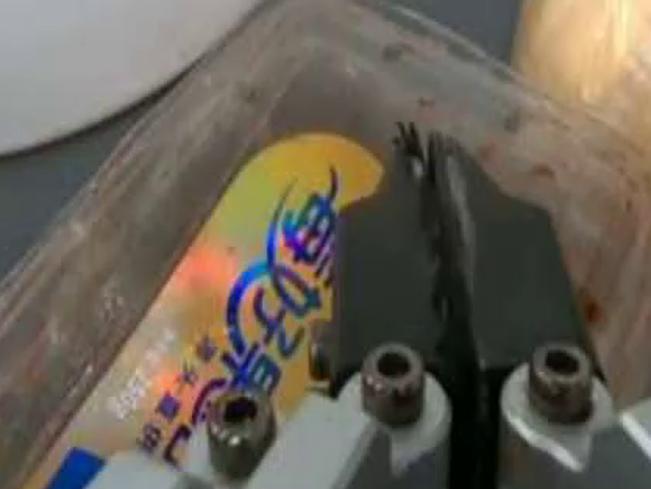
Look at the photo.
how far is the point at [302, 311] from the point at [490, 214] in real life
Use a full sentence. The 3D distance between the point at [490, 214] and the point at [302, 311] comes to 42 millimeters.
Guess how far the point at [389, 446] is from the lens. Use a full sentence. From the lens, the point at [389, 446] is about 85 millimeters away.
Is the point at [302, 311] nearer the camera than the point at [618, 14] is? yep
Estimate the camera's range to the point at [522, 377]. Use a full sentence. The depth of the point at [522, 377] is 94 millimeters.
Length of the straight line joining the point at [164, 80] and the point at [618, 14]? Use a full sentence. Measured point to point, the point at [164, 80] and the point at [618, 14] are 135 millimeters apart.
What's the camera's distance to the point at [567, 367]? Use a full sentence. The distance between the lens and the point at [567, 367] is 93 millimeters.
